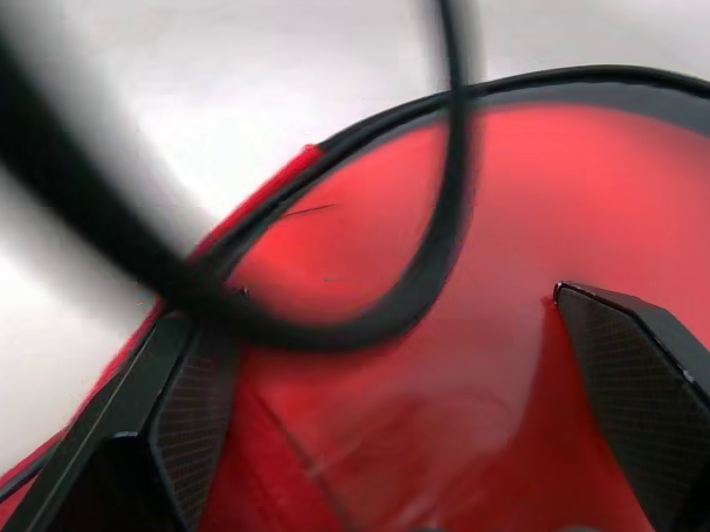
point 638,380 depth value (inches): 2.8
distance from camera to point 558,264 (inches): 3.9
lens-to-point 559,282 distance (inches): 3.7
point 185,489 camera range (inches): 2.6
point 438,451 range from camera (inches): 3.3
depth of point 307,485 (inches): 3.2
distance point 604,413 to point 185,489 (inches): 2.7
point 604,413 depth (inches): 3.2
